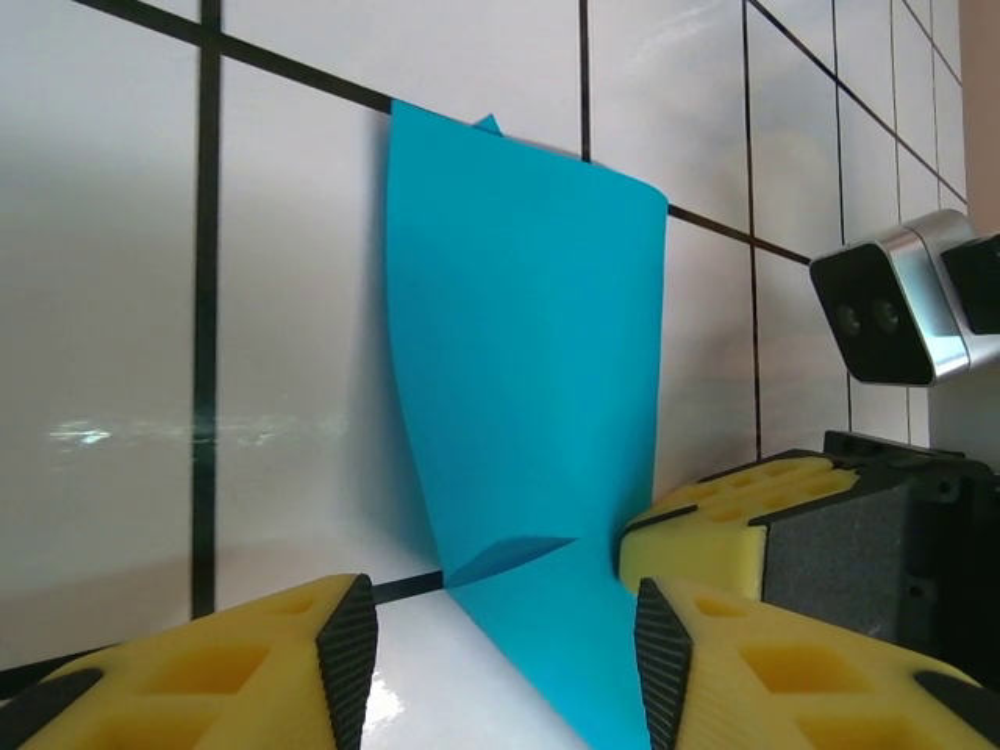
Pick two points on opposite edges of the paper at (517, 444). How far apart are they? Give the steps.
Physical span: about 12.4 cm
Opposite edges: (510, 656), (528, 145)
Span in pixels = sqrt((528 - 510)^2 + (656 - 145)^2) = 511 px
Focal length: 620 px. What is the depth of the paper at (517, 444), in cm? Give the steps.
Depth = focal length * physical span / span in pixels = 620 * 12.4 / 511 = 15.0 cm
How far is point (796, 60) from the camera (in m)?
0.276
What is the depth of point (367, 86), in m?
0.125
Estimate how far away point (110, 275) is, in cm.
9.3
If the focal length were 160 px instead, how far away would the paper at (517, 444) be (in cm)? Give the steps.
Depth = focal length * physical span / span in pixels = 160 * 12.4 / 511 = 3.9 cm
